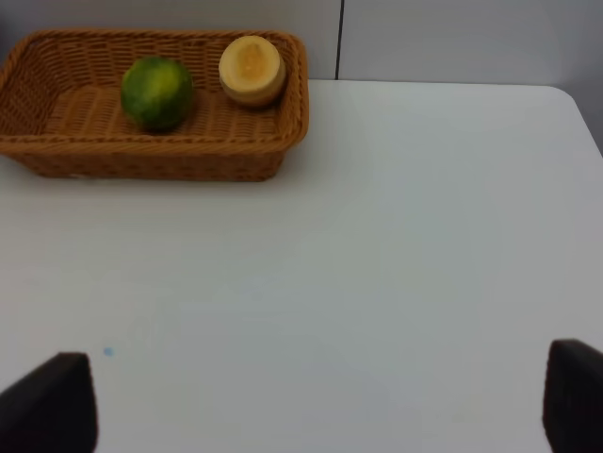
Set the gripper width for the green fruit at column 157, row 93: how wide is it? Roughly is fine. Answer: 0.07 metres.
